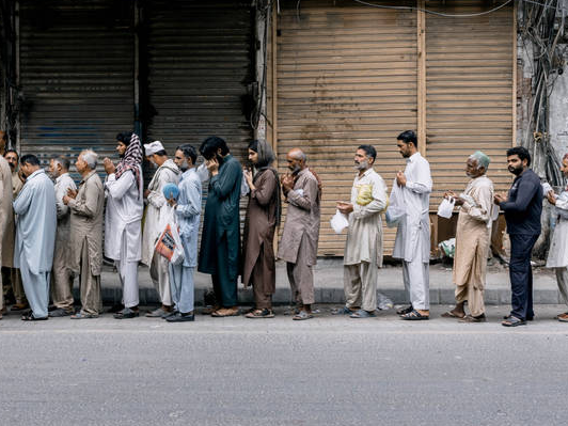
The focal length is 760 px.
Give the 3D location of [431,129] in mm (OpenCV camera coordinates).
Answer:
(2230, -1269, 11720)

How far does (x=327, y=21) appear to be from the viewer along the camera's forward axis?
1157 centimetres

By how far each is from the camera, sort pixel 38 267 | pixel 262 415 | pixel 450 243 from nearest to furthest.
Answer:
pixel 262 415 < pixel 38 267 < pixel 450 243

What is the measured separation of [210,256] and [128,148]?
1.47 meters

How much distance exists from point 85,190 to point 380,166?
207 inches

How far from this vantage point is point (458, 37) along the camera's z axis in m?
11.7

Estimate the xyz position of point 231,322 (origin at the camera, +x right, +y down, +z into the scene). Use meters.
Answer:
(-0.54, 1.12, 7.72)

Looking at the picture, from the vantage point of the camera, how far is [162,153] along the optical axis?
26.7ft

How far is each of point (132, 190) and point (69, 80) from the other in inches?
163

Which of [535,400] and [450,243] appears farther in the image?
[450,243]

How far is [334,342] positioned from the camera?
6.82 meters

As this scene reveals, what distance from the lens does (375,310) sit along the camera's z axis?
8.26m

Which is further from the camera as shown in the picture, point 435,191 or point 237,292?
point 435,191

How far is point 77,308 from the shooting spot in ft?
27.7

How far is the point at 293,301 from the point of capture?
8.75 meters

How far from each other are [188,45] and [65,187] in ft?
13.8

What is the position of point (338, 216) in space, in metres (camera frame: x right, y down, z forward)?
(0.57, 0.03, 8.05)

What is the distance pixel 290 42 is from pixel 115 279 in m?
4.50

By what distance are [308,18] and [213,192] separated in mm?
4608

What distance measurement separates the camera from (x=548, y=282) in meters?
10.00

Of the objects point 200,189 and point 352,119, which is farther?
point 352,119

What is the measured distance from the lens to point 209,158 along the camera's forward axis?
26.6ft

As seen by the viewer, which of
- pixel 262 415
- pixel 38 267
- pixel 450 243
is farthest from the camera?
pixel 450 243
